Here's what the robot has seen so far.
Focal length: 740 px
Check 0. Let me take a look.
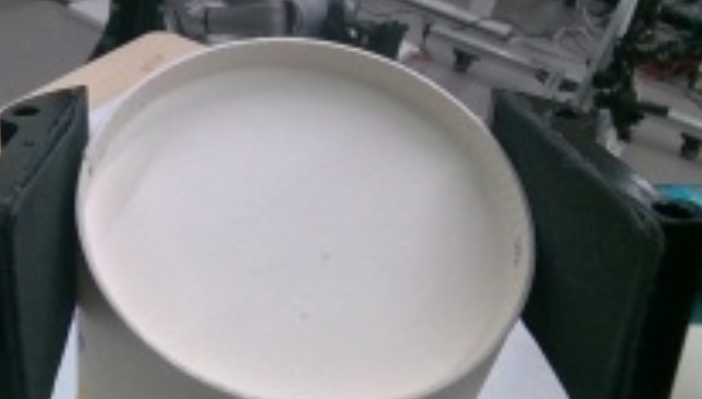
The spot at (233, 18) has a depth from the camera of 1.9 metres.
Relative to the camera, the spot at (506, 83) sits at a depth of 2.4 metres.
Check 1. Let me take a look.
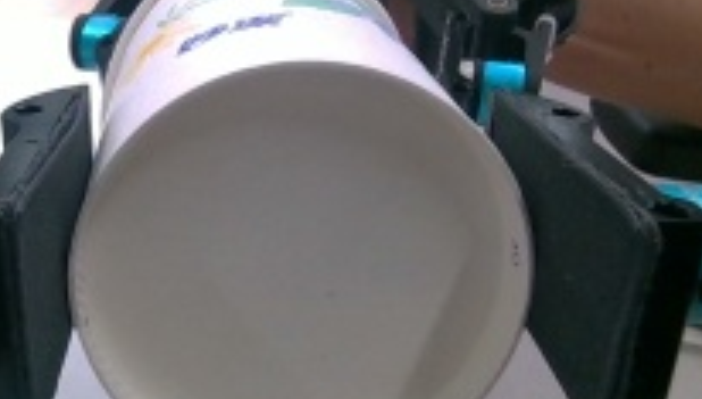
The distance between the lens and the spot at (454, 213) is 0.1 metres.
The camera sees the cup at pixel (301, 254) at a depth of 0.1 metres.
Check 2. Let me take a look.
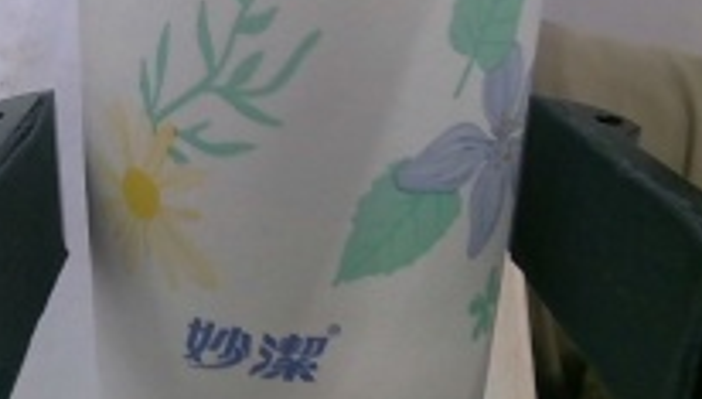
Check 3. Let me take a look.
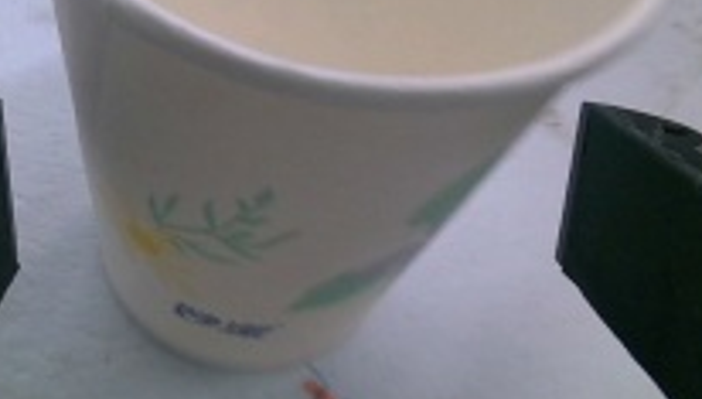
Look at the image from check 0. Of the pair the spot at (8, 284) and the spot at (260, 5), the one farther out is the spot at (260, 5).
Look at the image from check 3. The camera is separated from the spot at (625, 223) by 0.1 metres.
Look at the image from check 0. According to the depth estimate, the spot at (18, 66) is 1.8 metres from the camera.
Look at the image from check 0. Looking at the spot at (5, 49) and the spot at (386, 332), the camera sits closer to the spot at (386, 332).
